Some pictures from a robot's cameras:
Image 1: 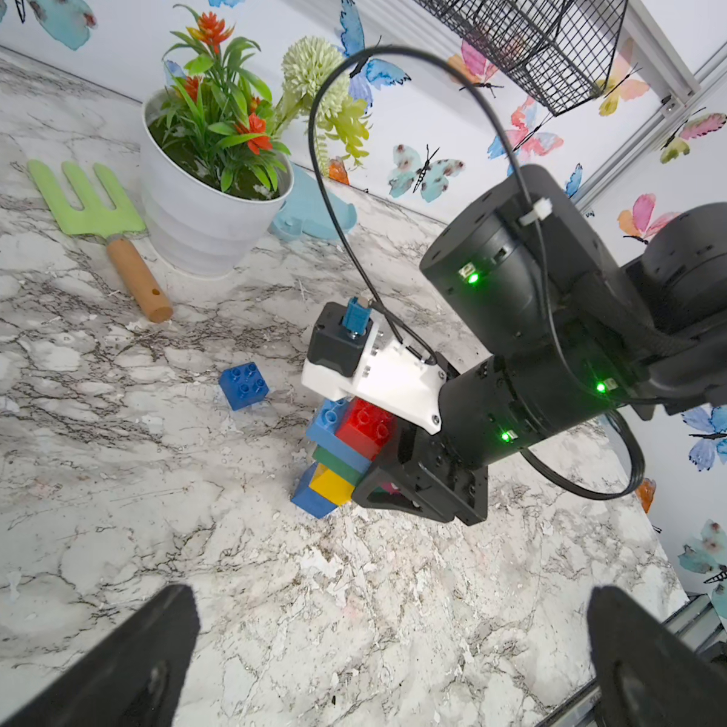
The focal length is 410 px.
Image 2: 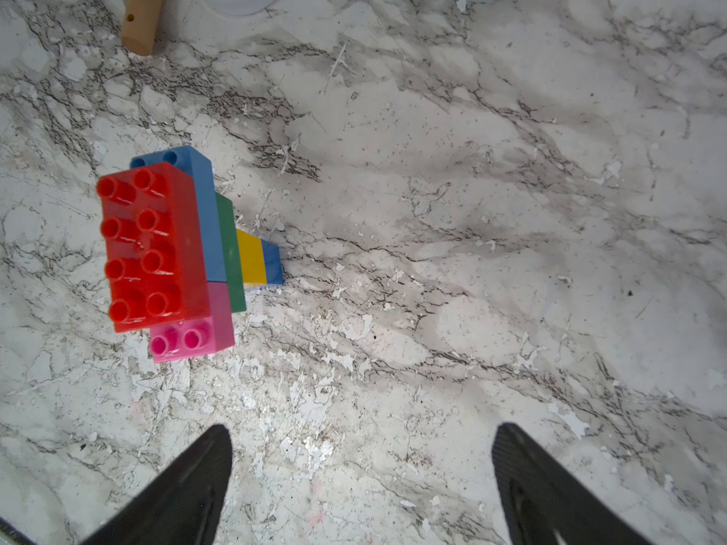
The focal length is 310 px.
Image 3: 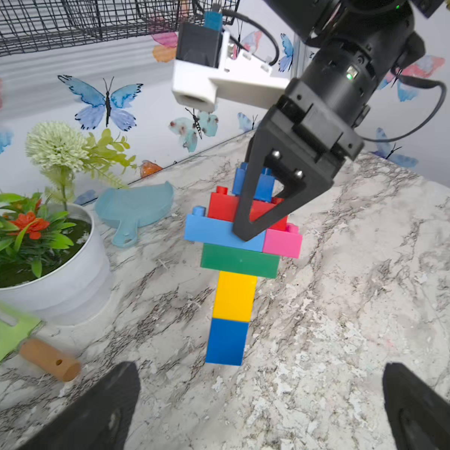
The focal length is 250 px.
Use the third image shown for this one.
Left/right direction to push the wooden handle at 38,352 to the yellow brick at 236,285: right.
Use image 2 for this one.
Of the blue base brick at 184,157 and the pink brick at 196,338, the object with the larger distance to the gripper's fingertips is the blue base brick.
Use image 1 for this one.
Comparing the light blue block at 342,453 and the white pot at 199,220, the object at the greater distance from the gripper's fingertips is the white pot.
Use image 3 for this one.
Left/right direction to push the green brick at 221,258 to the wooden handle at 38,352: left.
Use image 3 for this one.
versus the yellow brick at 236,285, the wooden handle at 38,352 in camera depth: farther
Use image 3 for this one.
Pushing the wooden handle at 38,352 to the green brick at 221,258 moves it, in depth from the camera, closer
